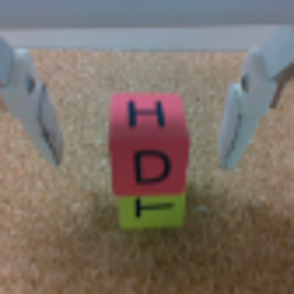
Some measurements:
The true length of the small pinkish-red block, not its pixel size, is 5 cm.
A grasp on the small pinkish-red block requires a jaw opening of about 3 cm.
